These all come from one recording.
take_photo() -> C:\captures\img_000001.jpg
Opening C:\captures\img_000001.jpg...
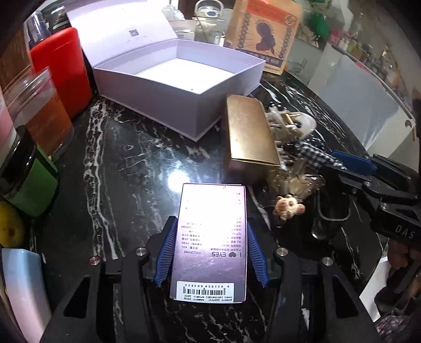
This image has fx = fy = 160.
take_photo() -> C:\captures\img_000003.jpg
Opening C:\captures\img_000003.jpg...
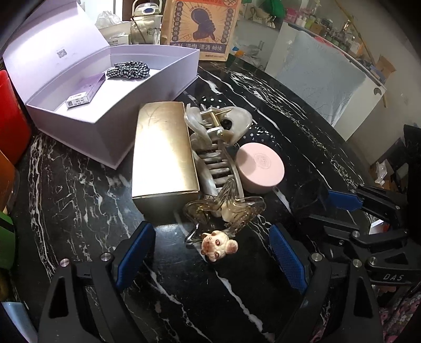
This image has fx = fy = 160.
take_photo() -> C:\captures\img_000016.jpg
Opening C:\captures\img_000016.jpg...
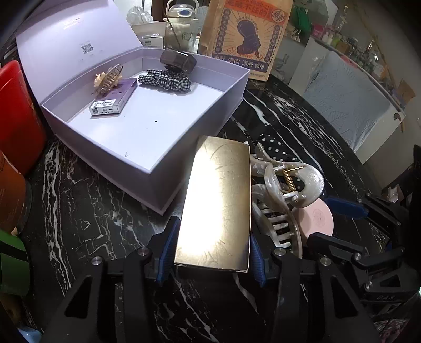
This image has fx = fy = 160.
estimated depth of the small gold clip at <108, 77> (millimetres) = 168
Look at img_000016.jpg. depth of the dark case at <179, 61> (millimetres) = 191
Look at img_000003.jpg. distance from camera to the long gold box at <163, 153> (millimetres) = 112
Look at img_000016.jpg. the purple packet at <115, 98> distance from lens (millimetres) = 177
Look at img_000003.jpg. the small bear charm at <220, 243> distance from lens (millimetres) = 92
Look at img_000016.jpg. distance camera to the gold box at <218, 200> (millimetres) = 106
